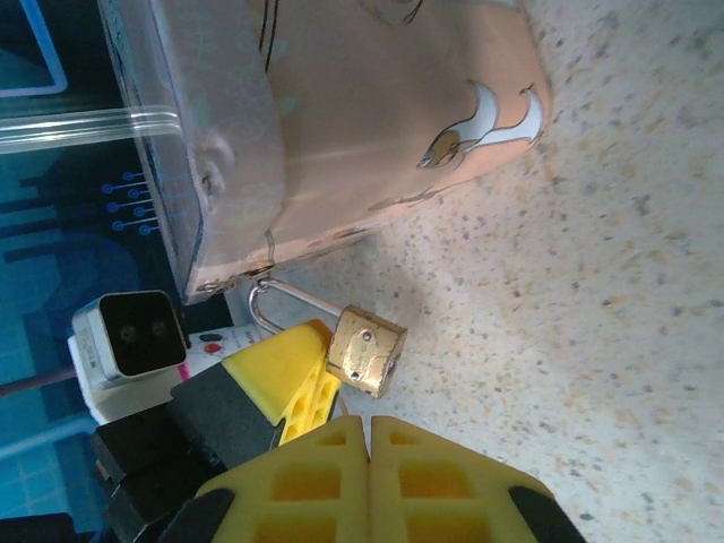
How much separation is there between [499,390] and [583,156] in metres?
0.087

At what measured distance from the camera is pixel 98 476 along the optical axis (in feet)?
0.590

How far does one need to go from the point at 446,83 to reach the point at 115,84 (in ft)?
2.751

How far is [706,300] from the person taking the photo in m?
0.090

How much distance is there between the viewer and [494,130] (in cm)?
10.4

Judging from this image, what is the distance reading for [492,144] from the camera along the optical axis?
107 millimetres

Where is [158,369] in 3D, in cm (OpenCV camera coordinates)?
(-10.2, 4.6, 21.9)

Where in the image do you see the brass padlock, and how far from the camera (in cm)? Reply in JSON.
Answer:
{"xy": [367, 348], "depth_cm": 16.6}

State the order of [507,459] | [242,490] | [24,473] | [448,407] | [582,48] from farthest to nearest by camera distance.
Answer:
[24,473] > [448,407] > [507,459] > [582,48] > [242,490]

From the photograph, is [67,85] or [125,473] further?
[67,85]

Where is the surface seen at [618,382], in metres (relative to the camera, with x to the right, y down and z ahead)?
(0.066, 0.028, 0.113)

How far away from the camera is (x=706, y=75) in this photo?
8.0 centimetres

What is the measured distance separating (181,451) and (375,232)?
13.0 centimetres

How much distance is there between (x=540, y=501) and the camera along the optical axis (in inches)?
2.36

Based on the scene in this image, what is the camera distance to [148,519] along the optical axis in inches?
6.47

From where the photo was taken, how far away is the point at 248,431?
0.548 ft

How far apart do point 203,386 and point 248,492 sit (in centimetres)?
12.6

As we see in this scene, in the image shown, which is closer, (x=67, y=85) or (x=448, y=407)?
(x=448, y=407)
